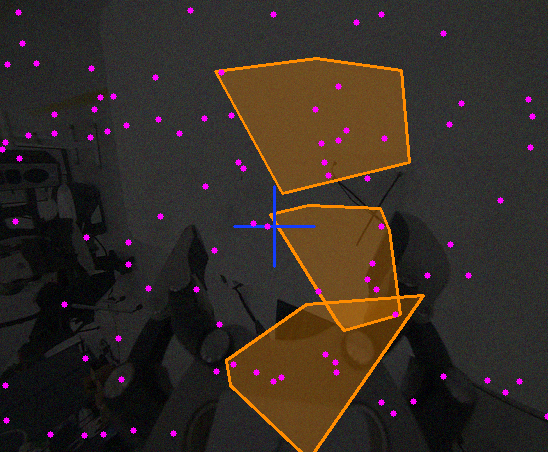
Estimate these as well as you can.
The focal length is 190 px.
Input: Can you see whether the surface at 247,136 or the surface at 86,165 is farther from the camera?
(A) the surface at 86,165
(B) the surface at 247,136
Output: A
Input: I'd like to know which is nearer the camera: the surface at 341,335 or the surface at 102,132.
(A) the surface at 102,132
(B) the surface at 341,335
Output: B
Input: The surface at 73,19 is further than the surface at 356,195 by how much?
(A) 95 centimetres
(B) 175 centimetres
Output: B
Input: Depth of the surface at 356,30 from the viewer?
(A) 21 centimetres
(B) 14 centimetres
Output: A
